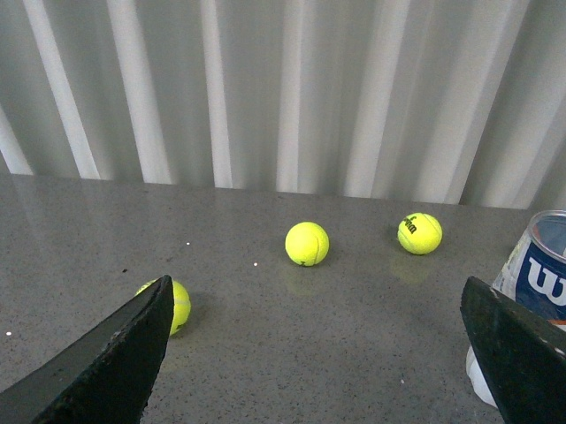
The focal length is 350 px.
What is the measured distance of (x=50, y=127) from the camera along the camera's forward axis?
2.471 ft

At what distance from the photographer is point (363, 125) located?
68.3 centimetres

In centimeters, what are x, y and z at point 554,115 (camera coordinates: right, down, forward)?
(48.6, -18.3, 62.7)

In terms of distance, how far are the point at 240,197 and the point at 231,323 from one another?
13.53 inches

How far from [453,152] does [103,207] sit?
0.696 metres

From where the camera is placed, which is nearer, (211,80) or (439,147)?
(211,80)

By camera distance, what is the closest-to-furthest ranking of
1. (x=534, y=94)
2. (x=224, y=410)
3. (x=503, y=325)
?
(x=503, y=325)
(x=224, y=410)
(x=534, y=94)

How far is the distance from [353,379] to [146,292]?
14.18 inches

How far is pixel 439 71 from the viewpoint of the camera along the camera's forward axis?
2.102 feet

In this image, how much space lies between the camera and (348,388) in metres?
0.381

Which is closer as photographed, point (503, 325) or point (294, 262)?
point (503, 325)

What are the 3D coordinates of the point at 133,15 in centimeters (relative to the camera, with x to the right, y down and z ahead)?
(-25.2, -34.3, 59.3)

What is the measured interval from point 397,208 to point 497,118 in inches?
10.03

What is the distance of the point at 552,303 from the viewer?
0.931 feet

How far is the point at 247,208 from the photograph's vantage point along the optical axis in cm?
70.8

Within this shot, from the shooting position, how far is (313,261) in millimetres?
538

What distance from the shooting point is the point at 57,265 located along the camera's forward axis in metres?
0.533

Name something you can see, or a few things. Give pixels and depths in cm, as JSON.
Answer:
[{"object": "can", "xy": [539, 283], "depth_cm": 28.8}]
